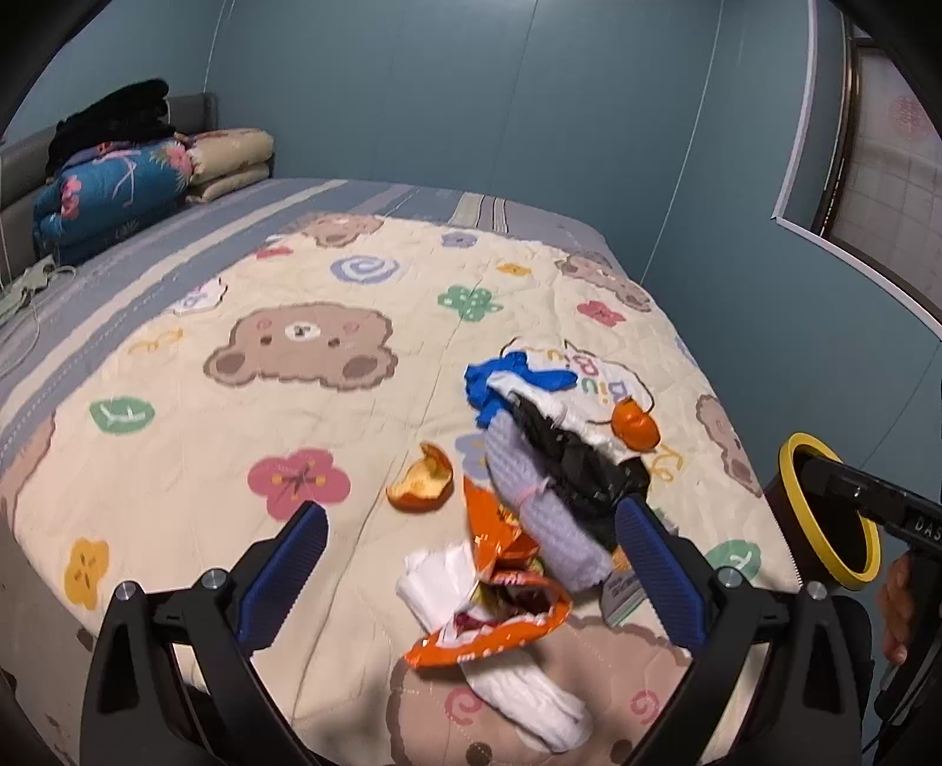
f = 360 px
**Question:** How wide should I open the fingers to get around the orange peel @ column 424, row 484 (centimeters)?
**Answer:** 5.6

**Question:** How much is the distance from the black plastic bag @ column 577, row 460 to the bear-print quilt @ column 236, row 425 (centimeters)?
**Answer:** 29.4

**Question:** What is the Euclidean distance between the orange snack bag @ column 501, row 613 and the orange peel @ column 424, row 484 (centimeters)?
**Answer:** 13.0

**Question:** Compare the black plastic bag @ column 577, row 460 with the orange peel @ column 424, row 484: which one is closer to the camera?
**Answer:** black plastic bag

